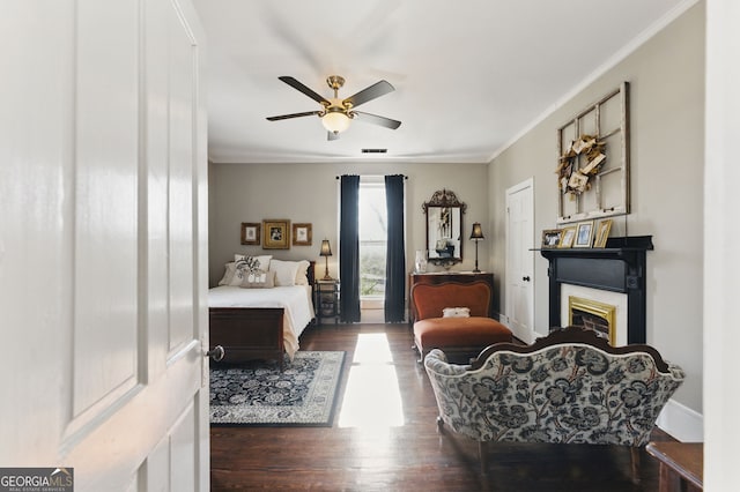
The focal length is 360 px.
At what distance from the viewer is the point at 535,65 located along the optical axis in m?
2.98

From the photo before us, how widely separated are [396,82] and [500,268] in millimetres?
3418

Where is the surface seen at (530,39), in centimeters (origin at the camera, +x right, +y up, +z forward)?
(114, 147, 259)

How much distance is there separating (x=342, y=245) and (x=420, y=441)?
3872 millimetres

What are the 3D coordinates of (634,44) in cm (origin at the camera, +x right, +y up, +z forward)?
(191, 146, 262)

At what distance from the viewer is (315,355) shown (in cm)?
418

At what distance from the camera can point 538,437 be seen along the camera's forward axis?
1917 millimetres

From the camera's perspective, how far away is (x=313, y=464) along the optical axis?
2096 millimetres

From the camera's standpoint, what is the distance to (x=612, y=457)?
211 cm

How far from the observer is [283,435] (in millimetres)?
2416

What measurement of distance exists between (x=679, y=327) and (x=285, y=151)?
4.95m

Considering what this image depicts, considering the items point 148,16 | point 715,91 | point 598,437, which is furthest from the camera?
point 598,437

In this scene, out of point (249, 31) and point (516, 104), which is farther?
point (516, 104)

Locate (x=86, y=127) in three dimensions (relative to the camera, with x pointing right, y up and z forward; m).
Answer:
(-0.47, 0.19, 0.60)

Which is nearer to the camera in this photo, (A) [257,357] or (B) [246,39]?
(B) [246,39]

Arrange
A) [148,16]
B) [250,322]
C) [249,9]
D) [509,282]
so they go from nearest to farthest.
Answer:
[148,16] < [249,9] < [250,322] < [509,282]

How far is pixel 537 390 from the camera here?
5.91 feet

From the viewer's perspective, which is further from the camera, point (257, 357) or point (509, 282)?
point (509, 282)

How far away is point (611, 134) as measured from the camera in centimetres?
290

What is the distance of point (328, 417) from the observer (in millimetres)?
2652

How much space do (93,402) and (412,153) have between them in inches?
210

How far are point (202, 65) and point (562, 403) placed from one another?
2.16 m

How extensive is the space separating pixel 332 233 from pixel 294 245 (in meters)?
0.66
